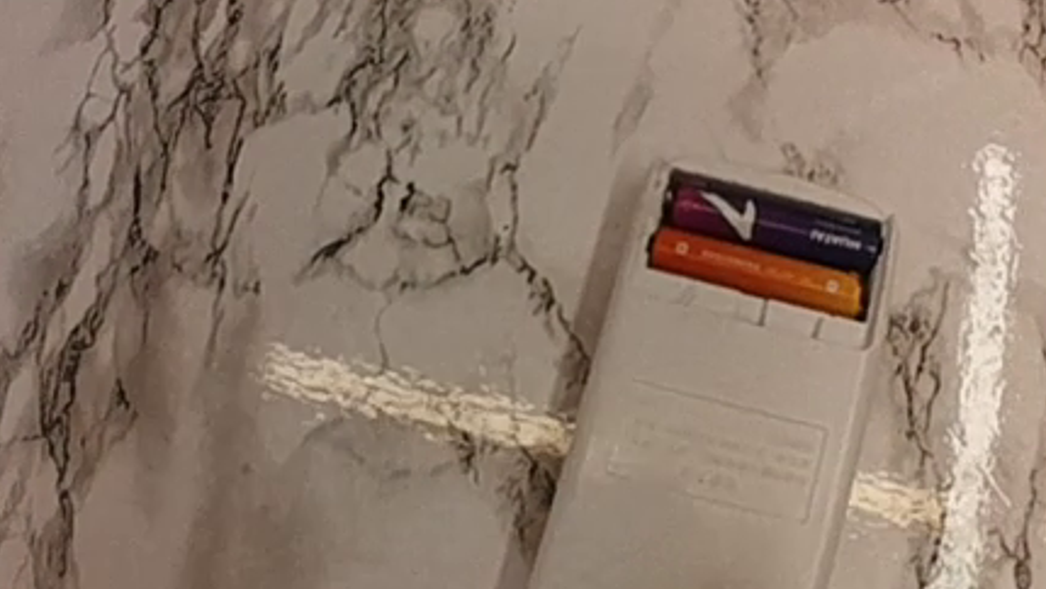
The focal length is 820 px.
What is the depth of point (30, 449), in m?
0.171
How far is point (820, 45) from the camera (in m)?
0.188
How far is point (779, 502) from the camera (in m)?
0.144
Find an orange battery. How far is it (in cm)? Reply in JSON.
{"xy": [682, 254], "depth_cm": 16.2}
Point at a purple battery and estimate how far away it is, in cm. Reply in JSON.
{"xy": [713, 208], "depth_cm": 16.5}
